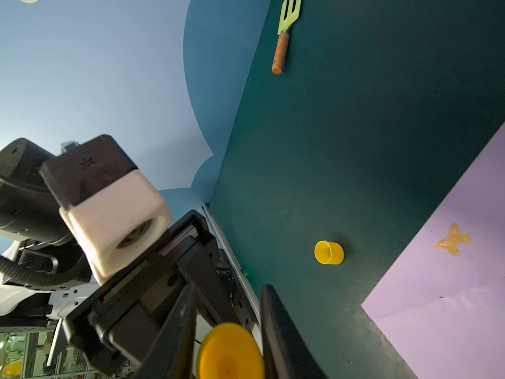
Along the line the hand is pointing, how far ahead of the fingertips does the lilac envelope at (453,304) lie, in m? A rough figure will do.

0.06m

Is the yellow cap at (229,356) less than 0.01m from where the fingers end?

nope

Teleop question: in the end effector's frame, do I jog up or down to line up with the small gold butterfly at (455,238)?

down

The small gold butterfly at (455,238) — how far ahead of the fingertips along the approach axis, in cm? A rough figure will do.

9cm

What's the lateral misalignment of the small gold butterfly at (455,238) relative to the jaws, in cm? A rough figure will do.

right by 20cm

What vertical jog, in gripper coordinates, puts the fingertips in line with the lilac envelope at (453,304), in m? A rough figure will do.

down by 0.09m

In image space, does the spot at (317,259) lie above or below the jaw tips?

above

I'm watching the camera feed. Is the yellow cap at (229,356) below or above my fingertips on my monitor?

below

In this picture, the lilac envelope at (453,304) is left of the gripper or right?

right

